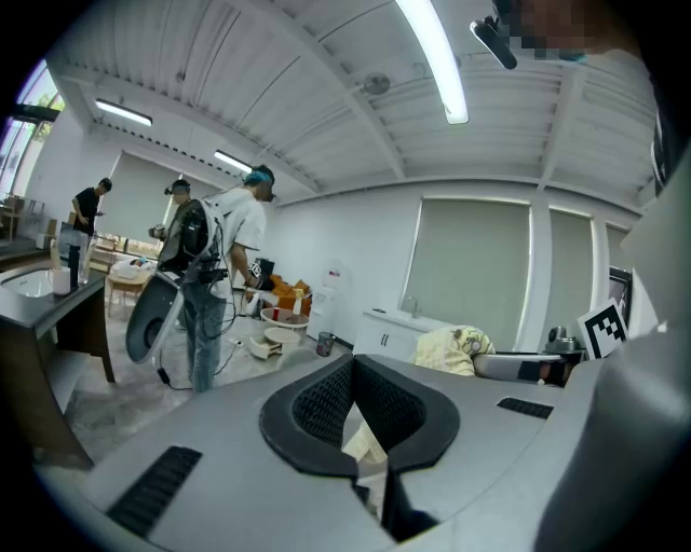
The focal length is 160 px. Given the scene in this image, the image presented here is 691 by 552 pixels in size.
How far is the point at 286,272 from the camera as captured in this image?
11.326 feet

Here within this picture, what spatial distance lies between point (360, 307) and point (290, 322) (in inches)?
40.74

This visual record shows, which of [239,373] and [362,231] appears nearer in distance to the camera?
[239,373]

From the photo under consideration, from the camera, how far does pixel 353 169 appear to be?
2422 mm

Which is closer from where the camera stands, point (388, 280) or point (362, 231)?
point (388, 280)

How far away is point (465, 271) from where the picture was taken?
5.857ft

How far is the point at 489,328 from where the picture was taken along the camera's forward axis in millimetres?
1536

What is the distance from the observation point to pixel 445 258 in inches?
76.43

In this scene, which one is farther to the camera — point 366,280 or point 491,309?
point 366,280

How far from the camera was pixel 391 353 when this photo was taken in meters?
1.540

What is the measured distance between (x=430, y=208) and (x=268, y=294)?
297.2 centimetres

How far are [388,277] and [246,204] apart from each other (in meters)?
1.912

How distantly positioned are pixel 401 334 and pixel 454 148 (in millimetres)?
2243

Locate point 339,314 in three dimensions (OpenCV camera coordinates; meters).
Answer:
(-0.148, 0.614, 2.555)

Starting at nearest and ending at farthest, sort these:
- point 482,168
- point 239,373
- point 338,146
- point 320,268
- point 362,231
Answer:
point 239,373, point 482,168, point 338,146, point 362,231, point 320,268

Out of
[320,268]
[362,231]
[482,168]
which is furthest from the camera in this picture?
[320,268]

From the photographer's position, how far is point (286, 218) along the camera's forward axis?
3.789 m

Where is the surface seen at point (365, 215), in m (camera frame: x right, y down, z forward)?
(0.277, -1.019, 2.614)

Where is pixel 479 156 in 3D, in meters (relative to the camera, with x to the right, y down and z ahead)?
(1.590, -1.452, 1.391)

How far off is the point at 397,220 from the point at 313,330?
211.0 centimetres

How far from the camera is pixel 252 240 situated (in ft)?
2.607

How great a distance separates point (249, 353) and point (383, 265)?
2.025 m

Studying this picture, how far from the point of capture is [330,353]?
2.105 m
